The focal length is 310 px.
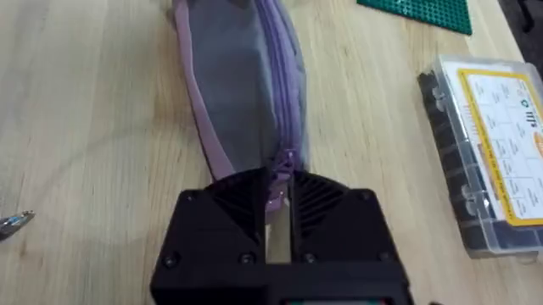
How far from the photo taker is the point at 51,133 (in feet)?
0.769

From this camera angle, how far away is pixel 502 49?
40.7cm

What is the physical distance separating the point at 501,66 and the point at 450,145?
0.118 m

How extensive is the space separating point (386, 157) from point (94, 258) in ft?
0.840

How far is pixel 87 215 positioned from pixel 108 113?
0.081 m

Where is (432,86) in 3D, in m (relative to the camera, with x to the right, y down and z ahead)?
(0.166, -0.065, 0.328)

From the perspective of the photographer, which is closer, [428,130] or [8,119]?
[8,119]

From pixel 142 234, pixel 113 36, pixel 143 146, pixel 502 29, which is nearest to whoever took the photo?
pixel 142 234

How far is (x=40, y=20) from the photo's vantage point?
10.45 inches

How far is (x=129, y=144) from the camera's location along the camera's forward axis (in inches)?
9.65

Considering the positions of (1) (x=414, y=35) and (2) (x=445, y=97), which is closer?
(2) (x=445, y=97)

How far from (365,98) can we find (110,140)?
0.239 metres

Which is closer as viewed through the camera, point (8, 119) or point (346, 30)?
point (8, 119)

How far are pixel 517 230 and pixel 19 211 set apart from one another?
0.384m

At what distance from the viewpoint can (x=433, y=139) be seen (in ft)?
1.057

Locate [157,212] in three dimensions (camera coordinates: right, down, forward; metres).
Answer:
(-0.088, 0.048, 0.232)

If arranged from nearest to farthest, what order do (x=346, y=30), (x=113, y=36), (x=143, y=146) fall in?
(x=143, y=146)
(x=113, y=36)
(x=346, y=30)

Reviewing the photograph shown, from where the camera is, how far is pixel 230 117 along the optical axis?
22.3 cm

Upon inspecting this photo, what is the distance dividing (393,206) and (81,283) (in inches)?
9.87

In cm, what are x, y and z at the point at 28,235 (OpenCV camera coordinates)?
(-16.5, 5.9, 20.7)

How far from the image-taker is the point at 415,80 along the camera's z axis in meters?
0.348

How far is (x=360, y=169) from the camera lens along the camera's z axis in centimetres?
28.8

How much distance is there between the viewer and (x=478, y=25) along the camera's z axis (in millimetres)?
413
